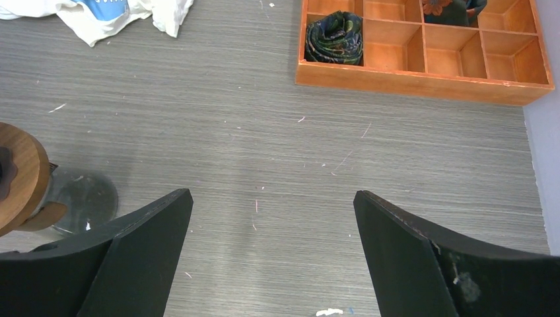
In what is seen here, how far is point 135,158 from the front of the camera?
37.8 centimetres

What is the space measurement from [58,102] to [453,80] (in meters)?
0.55

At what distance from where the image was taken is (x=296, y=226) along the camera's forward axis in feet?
1.18

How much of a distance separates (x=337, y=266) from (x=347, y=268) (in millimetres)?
11

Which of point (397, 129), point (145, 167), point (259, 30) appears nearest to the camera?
point (145, 167)

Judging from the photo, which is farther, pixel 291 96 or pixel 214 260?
pixel 291 96

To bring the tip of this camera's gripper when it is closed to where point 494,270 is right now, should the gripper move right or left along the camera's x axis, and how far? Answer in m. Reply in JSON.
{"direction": "right", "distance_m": 0.046}

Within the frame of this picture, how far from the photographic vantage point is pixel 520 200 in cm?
38.0

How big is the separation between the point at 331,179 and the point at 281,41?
0.23 meters

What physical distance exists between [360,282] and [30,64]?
550 mm

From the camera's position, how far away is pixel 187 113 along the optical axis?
0.40 meters

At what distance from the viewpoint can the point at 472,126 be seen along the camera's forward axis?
0.41 metres

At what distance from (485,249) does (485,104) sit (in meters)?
0.45

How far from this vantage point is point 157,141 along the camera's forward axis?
0.39 m

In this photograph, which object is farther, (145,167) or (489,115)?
(489,115)

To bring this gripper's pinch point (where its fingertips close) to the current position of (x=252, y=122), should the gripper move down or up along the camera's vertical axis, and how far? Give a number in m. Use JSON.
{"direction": "up", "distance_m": 0.073}

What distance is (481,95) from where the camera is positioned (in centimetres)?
40.5

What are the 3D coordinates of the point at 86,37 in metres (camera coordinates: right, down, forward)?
(-0.285, -0.186, 0.422)

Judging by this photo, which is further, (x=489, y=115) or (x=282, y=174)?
(x=489, y=115)

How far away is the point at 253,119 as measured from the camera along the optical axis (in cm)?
40.2

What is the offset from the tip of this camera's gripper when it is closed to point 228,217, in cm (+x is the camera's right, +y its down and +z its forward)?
(-5.8, 5.2, 21.0)

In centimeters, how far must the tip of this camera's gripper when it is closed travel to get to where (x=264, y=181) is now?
22.7

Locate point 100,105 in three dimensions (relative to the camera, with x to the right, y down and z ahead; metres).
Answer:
(-0.249, -0.079, 0.400)

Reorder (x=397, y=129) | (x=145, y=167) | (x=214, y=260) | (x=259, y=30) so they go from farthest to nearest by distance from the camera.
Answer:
(x=259, y=30) > (x=397, y=129) > (x=145, y=167) > (x=214, y=260)

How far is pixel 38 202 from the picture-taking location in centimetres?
22.8

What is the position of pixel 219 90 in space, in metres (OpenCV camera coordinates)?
(-0.083, -0.103, 0.414)

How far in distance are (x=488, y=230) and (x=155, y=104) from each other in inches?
18.86
